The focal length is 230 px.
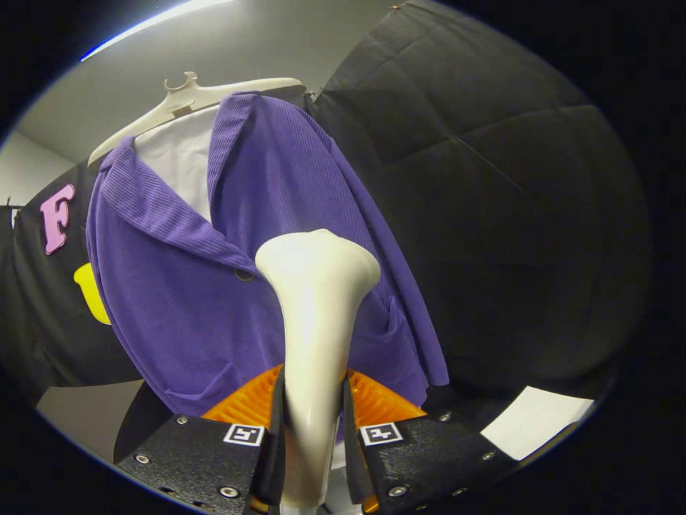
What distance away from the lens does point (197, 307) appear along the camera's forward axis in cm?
19.5

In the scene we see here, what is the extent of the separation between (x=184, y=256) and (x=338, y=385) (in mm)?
193

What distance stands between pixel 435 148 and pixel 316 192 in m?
0.503

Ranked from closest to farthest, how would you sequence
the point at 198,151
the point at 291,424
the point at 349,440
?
the point at 349,440 → the point at 291,424 → the point at 198,151

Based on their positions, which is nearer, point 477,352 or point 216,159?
point 216,159

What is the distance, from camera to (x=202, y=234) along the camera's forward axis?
183 mm

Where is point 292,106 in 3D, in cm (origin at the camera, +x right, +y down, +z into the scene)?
(-5.5, -22.3, 23.7)

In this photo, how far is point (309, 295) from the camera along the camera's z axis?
126mm

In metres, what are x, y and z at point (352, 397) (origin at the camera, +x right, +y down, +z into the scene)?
(0.007, 0.078, 0.096)

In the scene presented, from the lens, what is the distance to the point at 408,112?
0.548 metres

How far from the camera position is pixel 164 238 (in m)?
0.170

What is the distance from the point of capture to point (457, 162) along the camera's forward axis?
50.4 cm

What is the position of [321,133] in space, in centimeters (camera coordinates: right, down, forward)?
(-2.1, -17.5, 24.9)

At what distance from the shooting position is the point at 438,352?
263 millimetres

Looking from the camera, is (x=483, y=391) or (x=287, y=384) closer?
(x=287, y=384)

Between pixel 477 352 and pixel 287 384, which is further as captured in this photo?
pixel 477 352

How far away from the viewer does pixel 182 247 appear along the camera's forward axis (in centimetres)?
17.6

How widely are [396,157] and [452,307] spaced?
56.4 centimetres

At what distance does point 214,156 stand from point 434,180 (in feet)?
1.868

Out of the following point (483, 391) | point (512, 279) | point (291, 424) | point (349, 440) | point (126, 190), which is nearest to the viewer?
point (349, 440)

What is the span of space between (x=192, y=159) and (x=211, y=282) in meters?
0.164

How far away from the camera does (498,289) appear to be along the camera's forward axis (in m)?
0.514

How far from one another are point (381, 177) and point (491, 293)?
0.553 metres
